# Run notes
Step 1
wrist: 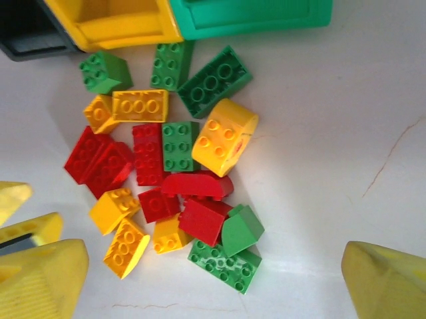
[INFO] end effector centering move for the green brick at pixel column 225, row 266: 10 mm to the right, 124 mm down
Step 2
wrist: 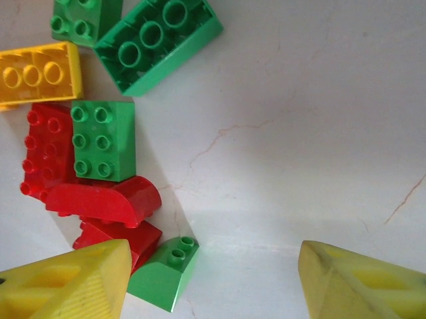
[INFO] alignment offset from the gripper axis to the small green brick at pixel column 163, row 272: 29 mm to the left, 49 mm down
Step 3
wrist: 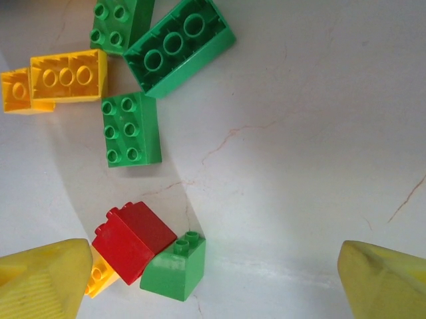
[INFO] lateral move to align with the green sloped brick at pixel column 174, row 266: 24 mm to the left
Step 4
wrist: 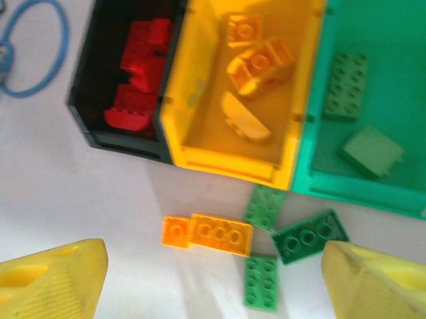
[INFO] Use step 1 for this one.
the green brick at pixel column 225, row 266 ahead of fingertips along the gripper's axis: 101 mm
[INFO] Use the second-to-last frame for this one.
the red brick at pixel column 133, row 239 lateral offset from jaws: 51 mm to the left
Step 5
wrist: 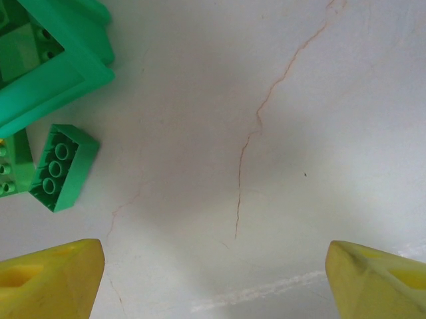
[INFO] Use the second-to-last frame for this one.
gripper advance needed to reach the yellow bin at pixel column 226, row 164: 157 mm
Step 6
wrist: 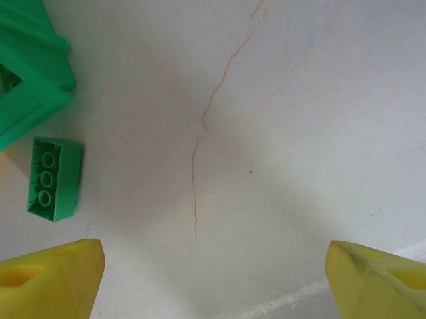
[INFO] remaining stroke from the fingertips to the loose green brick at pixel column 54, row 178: 111 mm
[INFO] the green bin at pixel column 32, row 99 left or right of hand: Left
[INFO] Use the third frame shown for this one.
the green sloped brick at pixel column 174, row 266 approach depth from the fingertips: 40 mm
